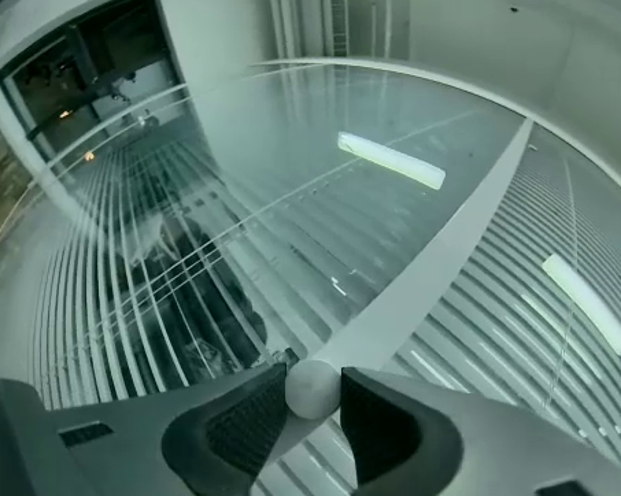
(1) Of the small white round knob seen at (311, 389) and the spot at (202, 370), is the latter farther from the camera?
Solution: yes
